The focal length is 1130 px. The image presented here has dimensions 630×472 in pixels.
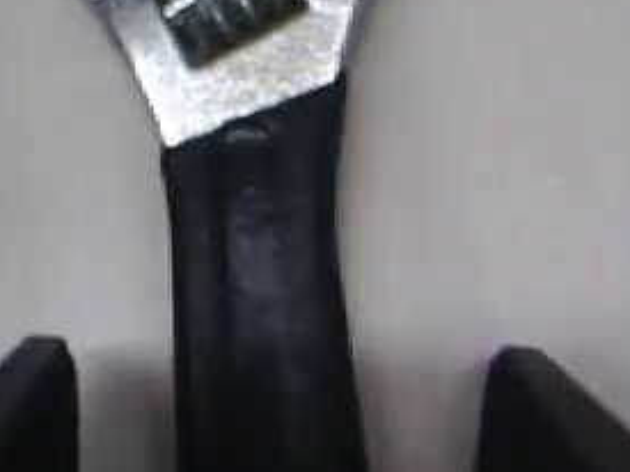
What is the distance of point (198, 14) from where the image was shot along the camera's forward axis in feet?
0.43

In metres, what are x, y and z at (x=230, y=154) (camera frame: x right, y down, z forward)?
(-0.010, -0.009, 0.128)

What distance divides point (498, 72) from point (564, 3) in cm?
1.1

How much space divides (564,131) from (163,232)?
1.85 inches

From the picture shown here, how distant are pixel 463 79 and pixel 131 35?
0.04m

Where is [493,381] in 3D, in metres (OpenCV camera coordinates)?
(0.018, 0.015, 0.120)

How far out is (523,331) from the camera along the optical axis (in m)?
0.13

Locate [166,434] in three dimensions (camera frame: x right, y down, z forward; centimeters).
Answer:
(-1.7, 2.2, 12.8)

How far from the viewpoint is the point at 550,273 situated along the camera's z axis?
0.13 m

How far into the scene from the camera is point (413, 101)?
0.13m

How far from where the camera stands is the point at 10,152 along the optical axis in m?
0.13

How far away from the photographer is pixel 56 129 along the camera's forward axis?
133 mm

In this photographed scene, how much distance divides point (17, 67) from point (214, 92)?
25 mm

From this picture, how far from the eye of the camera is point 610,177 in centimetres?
12.8

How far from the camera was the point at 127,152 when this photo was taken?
0.433 ft

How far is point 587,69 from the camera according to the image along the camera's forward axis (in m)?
0.13

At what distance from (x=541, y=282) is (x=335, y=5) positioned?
39 millimetres

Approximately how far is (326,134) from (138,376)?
0.114 feet
